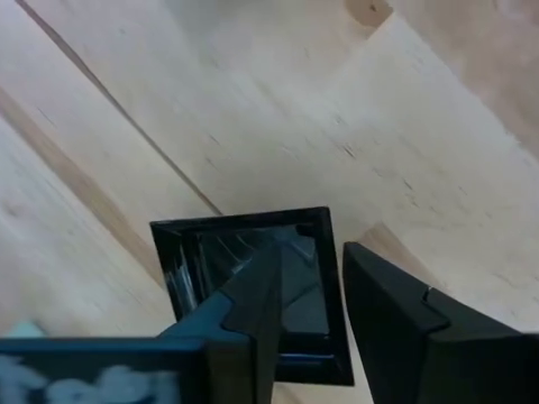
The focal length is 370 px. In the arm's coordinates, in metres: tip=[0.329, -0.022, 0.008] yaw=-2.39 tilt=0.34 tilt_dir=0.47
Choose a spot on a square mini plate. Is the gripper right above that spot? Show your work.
Square mini plate: at (305, 287)
Spot straight below the gripper: (329, 247)
Offset right in the picture ~ -0.007 m
Offset up in the picture ~ -0.015 m
Picture right, in the arm's axes = (cos(yaw), sin(yaw)) = (cos(-2.39), sin(-2.39)) = (-0.731, -0.683)
Picture up, in the arm's axes = (-sin(yaw), cos(yaw)) = (0.683, -0.731)
Move = offset right * picture right + offset up * picture up = -0.007 * (-0.731, -0.683) + (-0.015) * (0.683, -0.731) = (-0.005, 0.016) m
Goal = tip + move = (0.329, -0.022) + (-0.005, 0.016) = (0.324, -0.006) m
Distance to move = sqrt((-0.005)**2 + 0.016**2) = 0.017 m
Lined up (within 0.02 m)? 0.017 < 0.02, so yes
